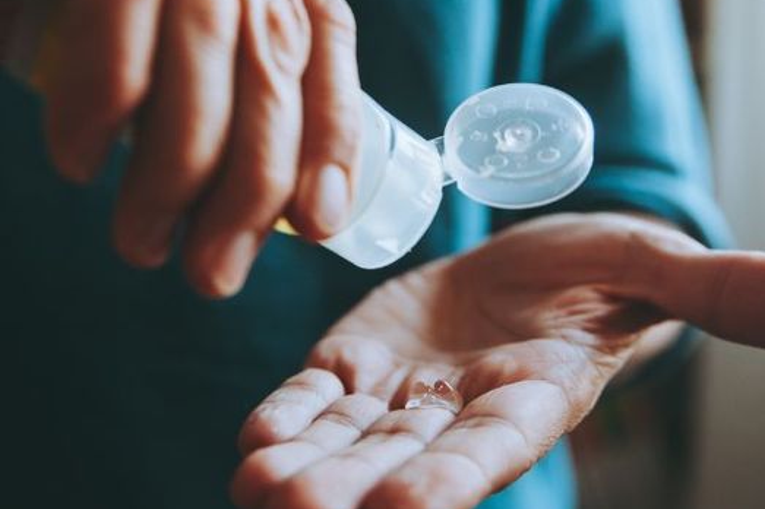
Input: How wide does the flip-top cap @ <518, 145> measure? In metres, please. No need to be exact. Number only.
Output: 0.03
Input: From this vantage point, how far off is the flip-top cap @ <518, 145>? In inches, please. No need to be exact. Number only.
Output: 11
